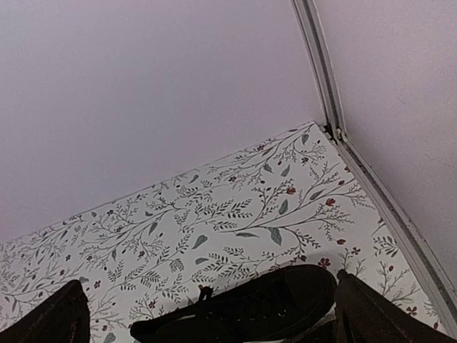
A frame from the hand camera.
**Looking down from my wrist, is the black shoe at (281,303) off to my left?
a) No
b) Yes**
a) No

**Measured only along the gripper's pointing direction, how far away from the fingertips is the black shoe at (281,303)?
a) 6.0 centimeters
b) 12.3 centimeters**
b) 12.3 centimeters

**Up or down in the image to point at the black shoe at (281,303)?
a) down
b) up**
a) down

